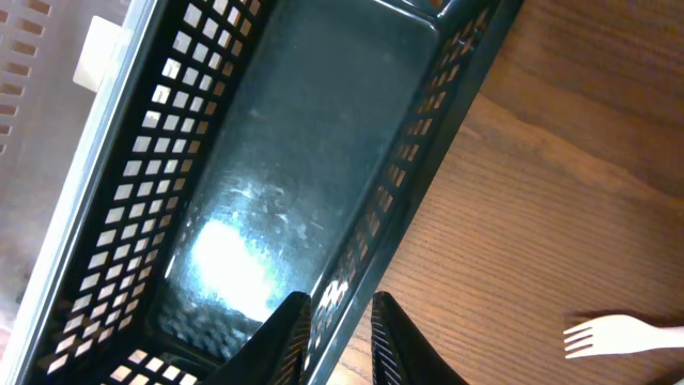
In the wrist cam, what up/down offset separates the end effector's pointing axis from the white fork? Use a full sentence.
To bring the jaws onto the white fork vertically in the wrist view, the gripper should travel 103 mm down.
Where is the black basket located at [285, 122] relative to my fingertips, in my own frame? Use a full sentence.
The arm brings its fingertips to the black basket by translating the gripper 35 mm to the left, 19 mm up and 147 mm forward.
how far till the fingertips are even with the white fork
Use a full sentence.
Projected onto the approach axis, the distance from the fingertips to the white fork comes to 91 mm.
